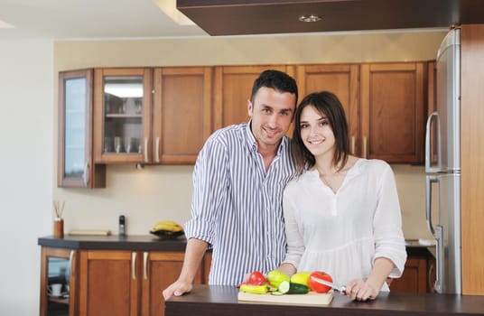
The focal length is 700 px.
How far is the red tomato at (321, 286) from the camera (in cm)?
223.8
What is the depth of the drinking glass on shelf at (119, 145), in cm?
539.1
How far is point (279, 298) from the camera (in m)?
2.178
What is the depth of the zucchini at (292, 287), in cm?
220.9
